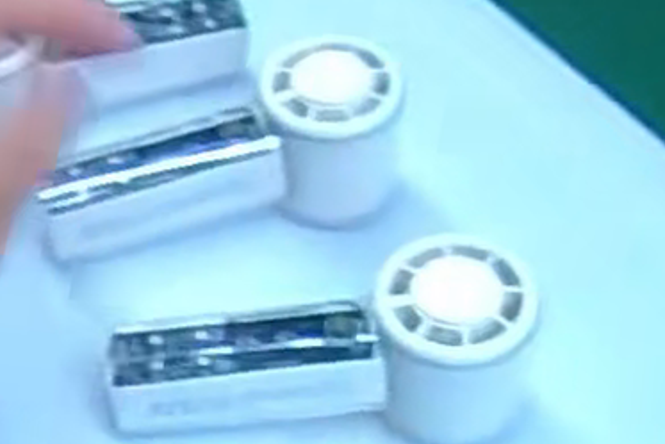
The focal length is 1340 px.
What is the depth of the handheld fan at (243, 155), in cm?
54.5
